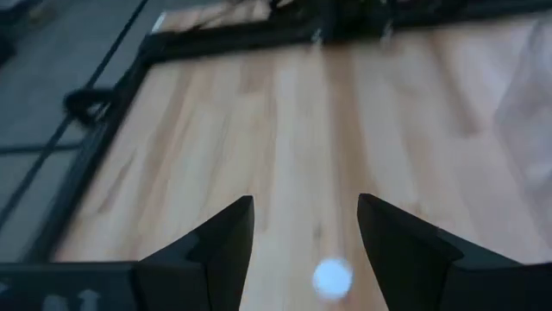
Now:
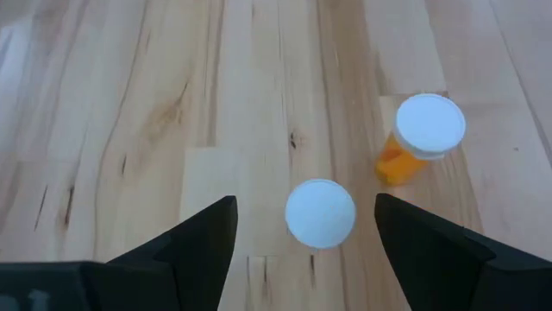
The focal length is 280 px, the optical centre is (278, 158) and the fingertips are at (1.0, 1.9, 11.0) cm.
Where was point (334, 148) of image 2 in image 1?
[344, 238]
